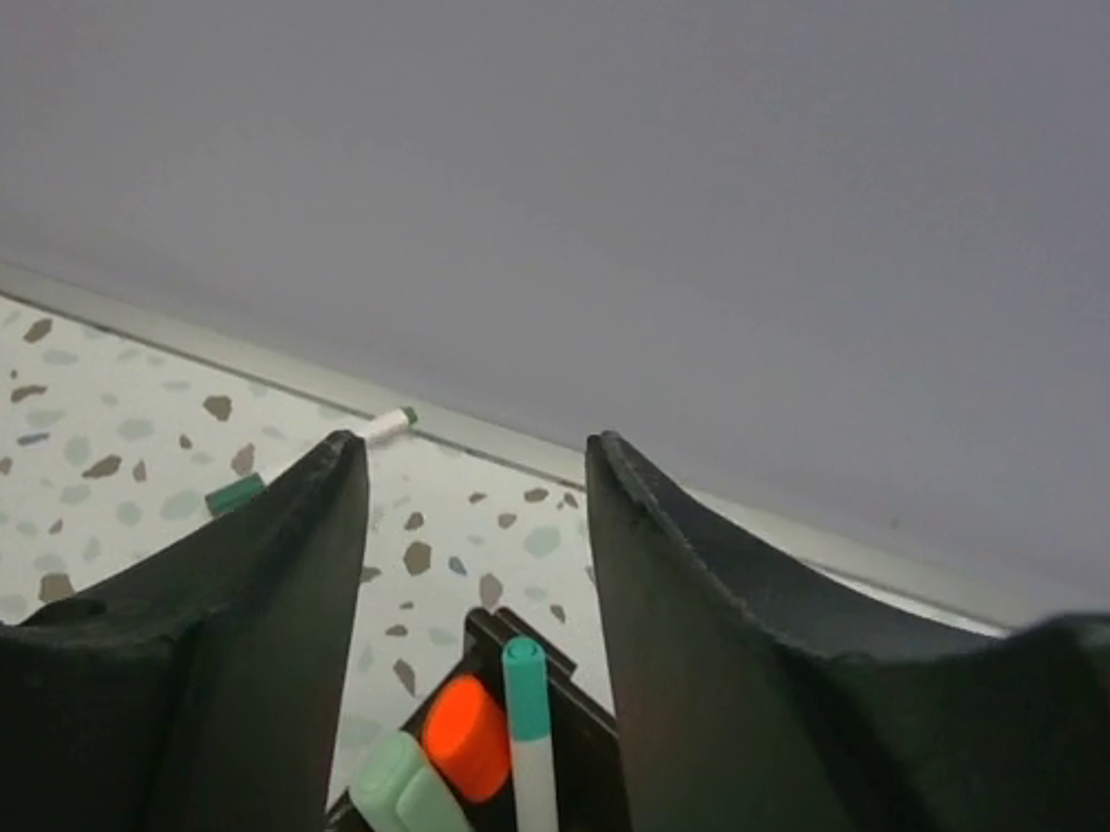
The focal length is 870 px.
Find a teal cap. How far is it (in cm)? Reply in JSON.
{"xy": [524, 660], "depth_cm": 25.5}
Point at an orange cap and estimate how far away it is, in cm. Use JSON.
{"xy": [466, 727], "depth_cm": 25.4}
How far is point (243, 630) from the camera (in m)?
0.078
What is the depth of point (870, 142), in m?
0.317
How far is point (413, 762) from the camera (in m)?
0.241
